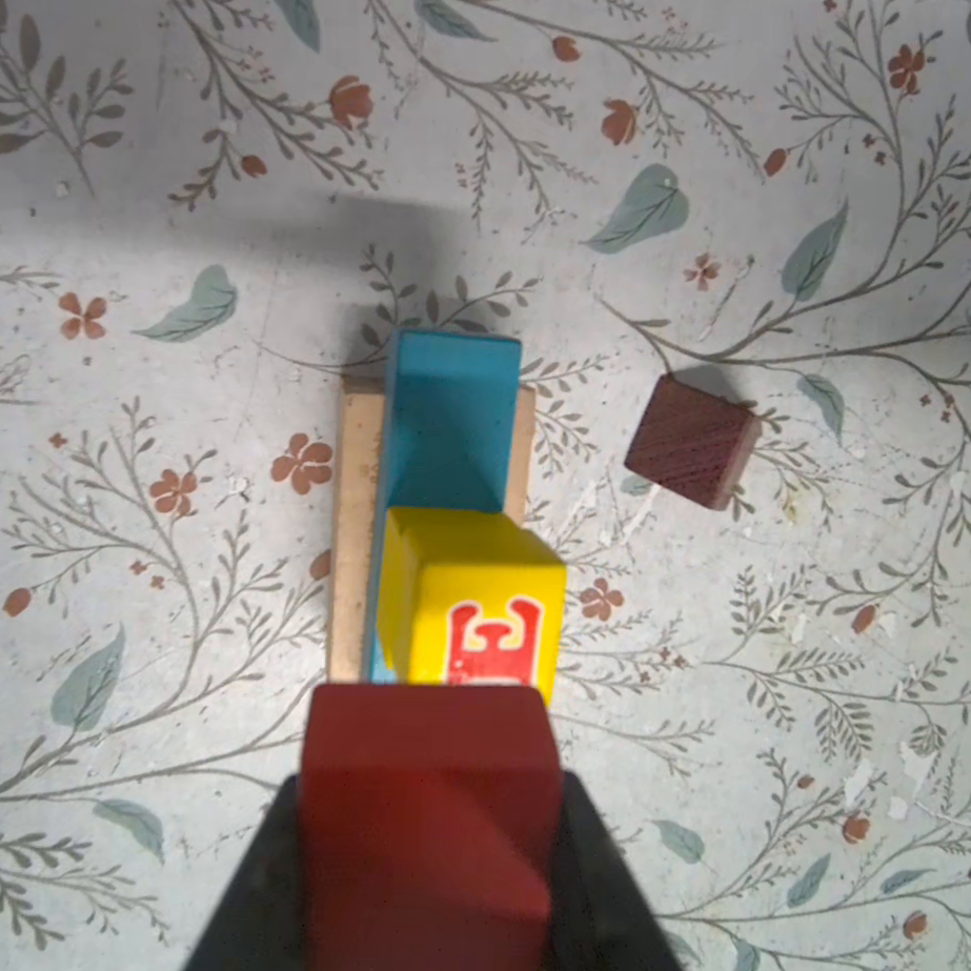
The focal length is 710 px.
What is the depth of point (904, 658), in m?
0.26
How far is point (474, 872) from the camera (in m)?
0.08
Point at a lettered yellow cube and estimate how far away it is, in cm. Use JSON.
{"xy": [471, 587], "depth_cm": 13.0}
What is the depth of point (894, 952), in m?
0.28
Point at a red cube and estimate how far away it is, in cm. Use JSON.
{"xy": [429, 767], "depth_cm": 8.0}
